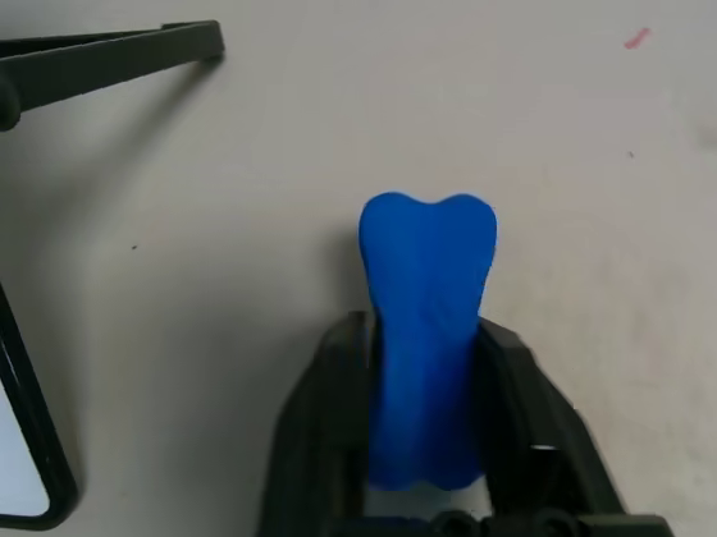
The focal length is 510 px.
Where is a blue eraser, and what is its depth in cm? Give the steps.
Position in the image: (424, 333)
Endpoints: (418, 481), (429, 202)
Apparent size = √((429 - 418)² + (481 - 202)²) = 279 px
Physical size ≈ 6.4 cm
Distance from the camera = focal length · physical size / apparent size = 510 · 6.4 / 279 = 11.7 cm
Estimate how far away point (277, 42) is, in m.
0.174
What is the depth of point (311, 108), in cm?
16.8
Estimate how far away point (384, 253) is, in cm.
11.7
